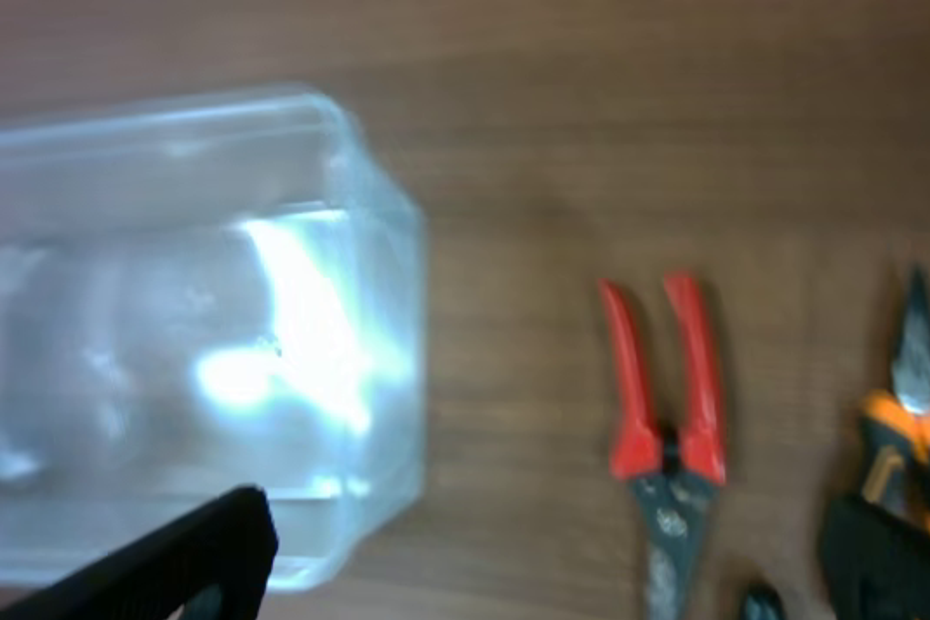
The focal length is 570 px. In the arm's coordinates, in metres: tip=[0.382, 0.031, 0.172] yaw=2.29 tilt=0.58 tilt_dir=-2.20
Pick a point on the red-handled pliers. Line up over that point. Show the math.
Red-handled pliers: pixel (670, 466)
Spot straight below the gripper: (603, 431)
Error right in the image ~ 0.031 m
Error up in the image ~ -0.014 m
Image right, in the arm's axes = (cos(yaw), sin(yaw)) = (cos(2.29), sin(2.29)) = (-0.659, 0.752)
Image up, in the arm's axes = (-sin(yaw), cos(yaw)) = (-0.752, -0.659)
Move = error right * image right + error up * image up = 0.031 * (-0.659, 0.752) + (-0.014) * (-0.752, -0.659) = (-0.010, 0.033) m
New position = tip + move = (0.382, 0.031) + (-0.010, 0.033) = (0.372, 0.064) m
Length of the move = sqrt((-0.010)**2 + 0.033**2) = 0.034 m
Lined up before the move (within 0.02 m)? 0.034 >= 0.02, so no
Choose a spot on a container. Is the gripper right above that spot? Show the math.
Container: pixel (211, 259)
Spot straight below the gripper: (603, 431)
Error right in the image ~ -0.224 m
Error up in the image ~ 0.093 m
Image right, in the arm's axes = (cos(yaw), sin(yaw)) = (cos(2.29), sin(2.29)) = (-0.659, 0.752)
Image up, in the arm's axes = (-sin(yaw), cos(yaw)) = (-0.752, -0.659)
Move = error right * image right + error up * image up = -0.224 * (-0.659, 0.752) + 0.093 * (-0.752, -0.659) = (0.078, -0.230) m
New position = tip + move = (0.382, 0.031) + (0.078, -0.230) = (0.460, -0.199) m
Length of the move = sqrt(0.078**2 + (-0.230)**2) = 0.243 m
Lined up (within 0.02 m)? 0.243 >= 0.02, so no
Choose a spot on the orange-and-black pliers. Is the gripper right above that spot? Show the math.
Orange-and-black pliers: pixel (913, 435)
Spot straight below the gripper: (603, 431)
Error right in the image ~ 0.132 m
Error up in the image ~ 0.002 m
Image right, in the arm's axes = (cos(yaw), sin(yaw)) = (cos(2.29), sin(2.29)) = (-0.659, 0.752)
Image up, in the arm's axes = (-sin(yaw), cos(yaw)) = (-0.752, -0.659)
Move = error right * image right + error up * image up = 0.132 * (-0.659, 0.752) + 0.002 * (-0.752, -0.659) = (-0.088, 0.098) m
New position = tip + move = (0.382, 0.031) + (-0.088, 0.098) = (0.294, 0.129) m
Length of the move = sqrt((-0.088)**2 + 0.098**2) = 0.132 m
Lined up (within 0.02 m)? 0.132 >= 0.02, so no
